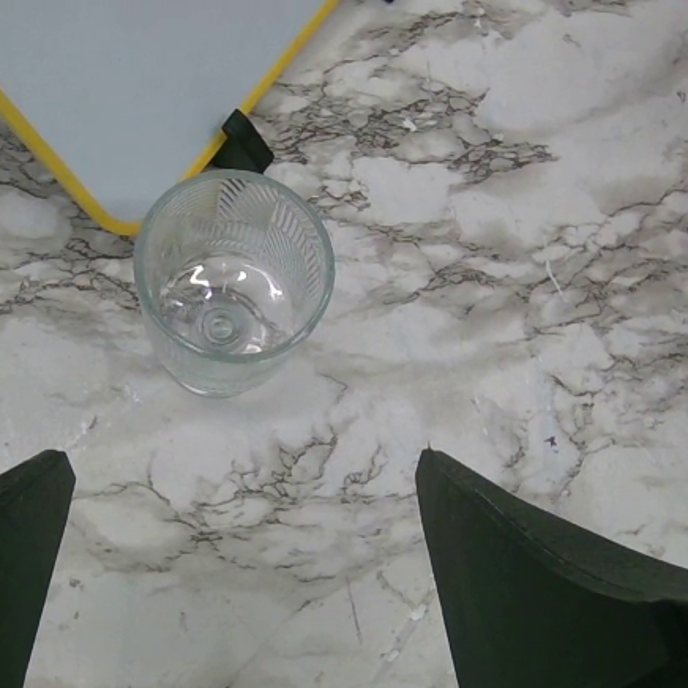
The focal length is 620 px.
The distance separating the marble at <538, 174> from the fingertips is 305 mm.
